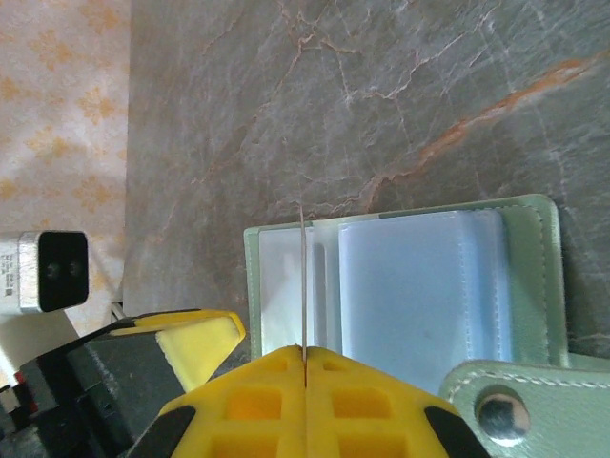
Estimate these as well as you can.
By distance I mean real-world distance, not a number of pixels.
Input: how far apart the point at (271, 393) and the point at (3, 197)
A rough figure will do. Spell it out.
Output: sixty-four centimetres
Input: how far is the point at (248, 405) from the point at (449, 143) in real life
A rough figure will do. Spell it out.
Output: ten centimetres
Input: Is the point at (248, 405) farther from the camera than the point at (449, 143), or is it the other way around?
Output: the point at (449, 143)
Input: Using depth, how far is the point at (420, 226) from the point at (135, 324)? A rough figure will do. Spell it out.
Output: seventeen centimetres
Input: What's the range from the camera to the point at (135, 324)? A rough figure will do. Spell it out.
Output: twenty-one centimetres
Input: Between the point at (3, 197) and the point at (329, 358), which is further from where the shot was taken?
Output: the point at (3, 197)
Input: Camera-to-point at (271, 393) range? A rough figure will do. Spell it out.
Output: seven centimetres
